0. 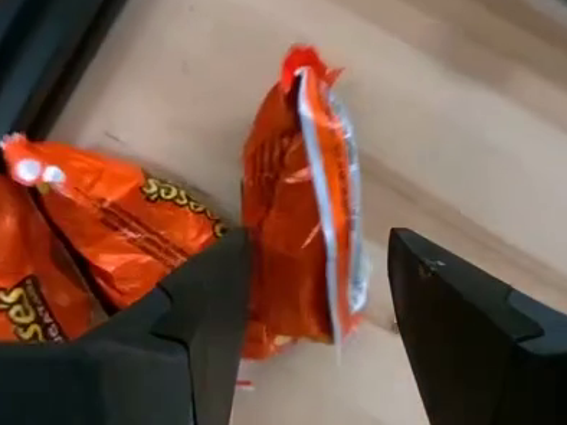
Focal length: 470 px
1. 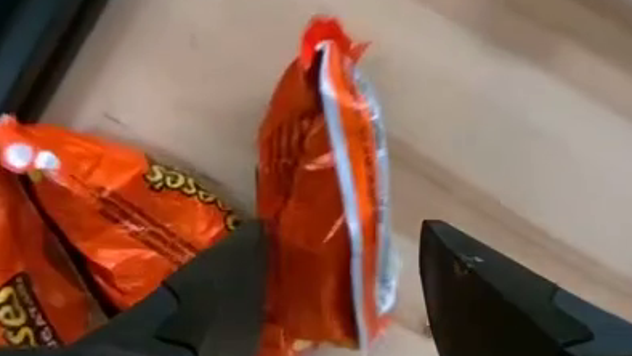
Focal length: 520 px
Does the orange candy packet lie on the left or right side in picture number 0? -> Left
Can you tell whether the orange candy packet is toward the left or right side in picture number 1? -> Left
